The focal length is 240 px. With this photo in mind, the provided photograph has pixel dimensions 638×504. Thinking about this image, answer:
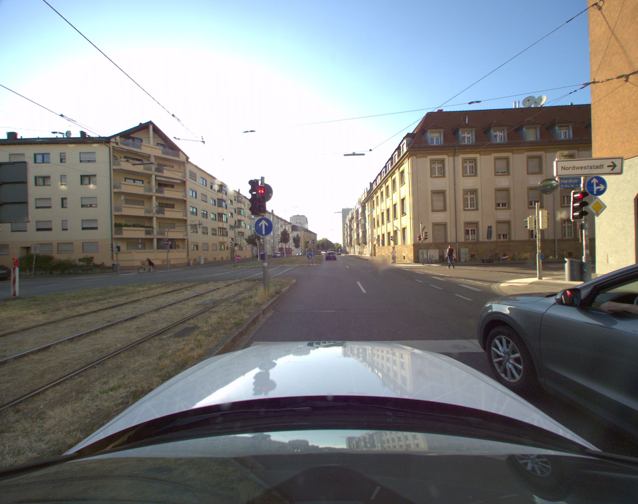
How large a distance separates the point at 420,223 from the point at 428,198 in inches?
108

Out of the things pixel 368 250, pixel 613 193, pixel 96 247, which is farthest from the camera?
pixel 368 250

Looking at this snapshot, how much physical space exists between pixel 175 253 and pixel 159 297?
28.4 meters

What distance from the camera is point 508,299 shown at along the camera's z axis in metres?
2.72

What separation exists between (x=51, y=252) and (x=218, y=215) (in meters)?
22.3

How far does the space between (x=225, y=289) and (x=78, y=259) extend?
28.8 metres

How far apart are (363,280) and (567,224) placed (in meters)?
27.1

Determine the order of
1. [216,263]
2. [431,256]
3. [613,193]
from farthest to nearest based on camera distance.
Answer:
[216,263] > [431,256] > [613,193]

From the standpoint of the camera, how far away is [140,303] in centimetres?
747

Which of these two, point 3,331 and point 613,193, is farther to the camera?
point 613,193

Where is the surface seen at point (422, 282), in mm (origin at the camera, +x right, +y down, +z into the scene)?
(4451, 1430, 10753)

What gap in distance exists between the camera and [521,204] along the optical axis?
24646 millimetres

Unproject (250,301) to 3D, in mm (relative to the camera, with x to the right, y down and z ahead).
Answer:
(-2079, 1446, 6821)

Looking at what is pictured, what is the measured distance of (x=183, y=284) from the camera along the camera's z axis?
11.8 metres

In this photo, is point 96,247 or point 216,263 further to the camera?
point 216,263

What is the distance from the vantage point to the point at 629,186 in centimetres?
747

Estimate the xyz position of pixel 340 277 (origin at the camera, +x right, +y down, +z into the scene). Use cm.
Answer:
(94, 148, 1350)

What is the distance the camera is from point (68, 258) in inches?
1164

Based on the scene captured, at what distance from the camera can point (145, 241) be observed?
1268 inches

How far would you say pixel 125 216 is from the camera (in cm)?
3026

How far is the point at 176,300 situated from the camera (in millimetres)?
7630

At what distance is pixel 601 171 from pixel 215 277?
17.3 metres

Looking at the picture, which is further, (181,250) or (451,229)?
(181,250)
